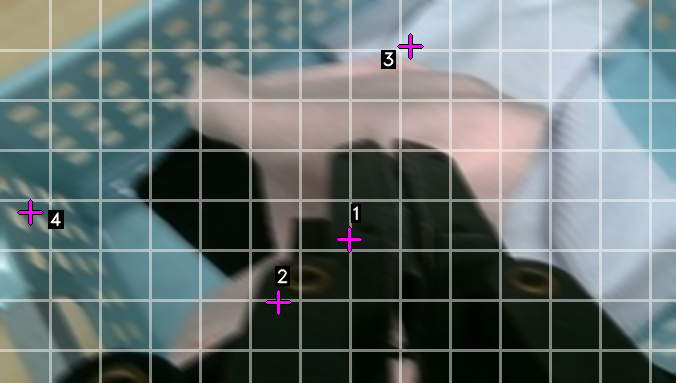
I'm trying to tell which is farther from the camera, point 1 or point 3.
That would be point 3.
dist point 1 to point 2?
Around 0.7 in, point to point.
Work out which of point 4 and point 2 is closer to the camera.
Point 2 sits closer.
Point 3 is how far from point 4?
6.7 in
